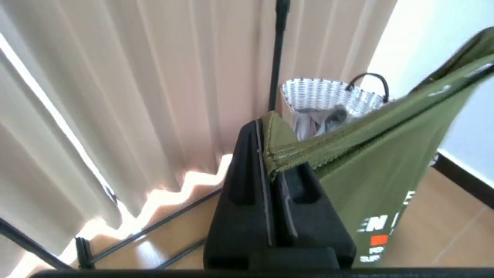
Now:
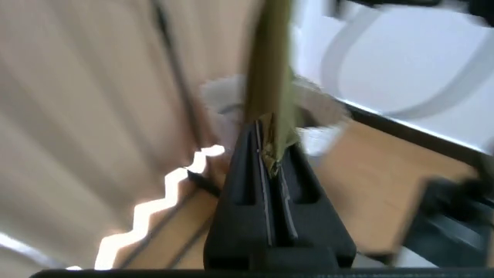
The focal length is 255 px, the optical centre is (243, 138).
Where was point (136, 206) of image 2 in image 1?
[189, 172]
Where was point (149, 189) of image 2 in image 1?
[205, 161]
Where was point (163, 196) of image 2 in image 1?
[214, 173]
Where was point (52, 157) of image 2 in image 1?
[143, 101]
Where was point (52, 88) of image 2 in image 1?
[165, 40]
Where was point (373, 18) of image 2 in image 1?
out of view
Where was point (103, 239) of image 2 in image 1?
[154, 190]
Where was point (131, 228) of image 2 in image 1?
[179, 190]
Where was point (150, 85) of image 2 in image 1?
[243, 64]
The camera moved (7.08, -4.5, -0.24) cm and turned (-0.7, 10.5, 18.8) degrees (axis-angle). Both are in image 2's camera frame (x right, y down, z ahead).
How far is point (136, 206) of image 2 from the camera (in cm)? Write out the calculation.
In image 1: (189, 172)
Lens distortion: small
With the camera's turn undone = (189, 172) rotated by (0.7, -10.5, -18.8) degrees = (153, 195)
Shift in x = 153 − 136 = 17 px
Pixels from centre = 153 − 243 = -90 px
Depth = (focal length × move right − pixels from centre × move ahead) ÷ shift = (255 × 7.08 − (-90) × (-0.24)) ÷ 17 = (1805.4 − 21.6) ÷ 17 = 1783.8 ÷ 17 = 104.9 cm
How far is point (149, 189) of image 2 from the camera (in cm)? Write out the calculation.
In image 1: (205, 161)
Lens distortion: small
With the camera's turn undone = (205, 161) rotated by (0.7, -10.5, -18.8) degrees = (166, 178)
Shift in x = 166 − 149 = 17 px
Pixels from centre = 166 − 243 = -77 px
Depth = (focal length × move right − pixels from centre × move ahead) ÷ shift = (255 × 7.08 − (-77) × (-0.24)) ÷ 17 = (1805.4 − 18.48) ÷ 17 = 1786.92 ÷ 17 = 105.1 cm
